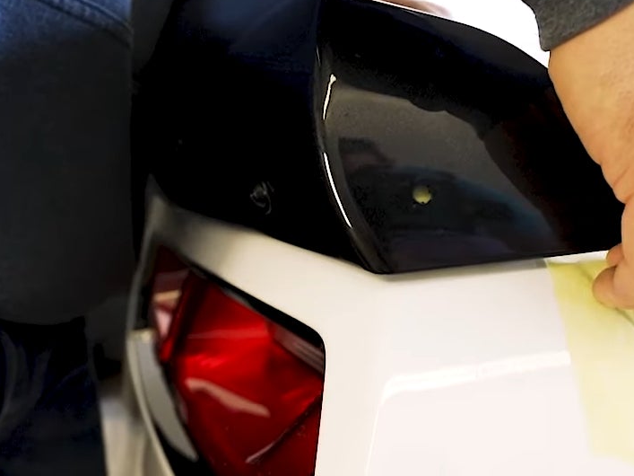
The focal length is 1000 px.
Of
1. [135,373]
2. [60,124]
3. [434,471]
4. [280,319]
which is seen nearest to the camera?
[434,471]

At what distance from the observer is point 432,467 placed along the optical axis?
39 cm

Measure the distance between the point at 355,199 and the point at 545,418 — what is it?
0.12 m

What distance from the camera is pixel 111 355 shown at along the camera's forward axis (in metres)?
1.13

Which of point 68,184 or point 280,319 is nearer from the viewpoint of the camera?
point 280,319

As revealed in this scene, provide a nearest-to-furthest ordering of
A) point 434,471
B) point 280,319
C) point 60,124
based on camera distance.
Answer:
point 434,471
point 280,319
point 60,124

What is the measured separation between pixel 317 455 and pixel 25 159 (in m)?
0.26

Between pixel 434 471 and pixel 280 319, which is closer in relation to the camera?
pixel 434 471

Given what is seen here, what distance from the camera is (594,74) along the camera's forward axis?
379 mm

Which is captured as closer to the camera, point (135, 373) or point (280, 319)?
point (280, 319)

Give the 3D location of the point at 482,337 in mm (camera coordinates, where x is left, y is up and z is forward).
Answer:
(-68, -41, 407)

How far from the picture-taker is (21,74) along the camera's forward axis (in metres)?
0.56

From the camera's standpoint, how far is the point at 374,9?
0.47 meters

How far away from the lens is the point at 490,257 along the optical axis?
43cm

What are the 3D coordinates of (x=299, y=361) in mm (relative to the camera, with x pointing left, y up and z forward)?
(9, -64, 518)

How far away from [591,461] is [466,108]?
0.16 metres

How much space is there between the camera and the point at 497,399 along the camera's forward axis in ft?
1.31

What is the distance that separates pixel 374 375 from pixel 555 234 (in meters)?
0.10

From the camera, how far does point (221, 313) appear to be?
2.02ft

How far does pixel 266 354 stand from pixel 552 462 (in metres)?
0.20

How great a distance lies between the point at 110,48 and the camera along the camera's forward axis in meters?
0.60

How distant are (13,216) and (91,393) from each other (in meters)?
0.29

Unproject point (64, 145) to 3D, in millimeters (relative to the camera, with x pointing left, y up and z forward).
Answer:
(145, 53, 598)
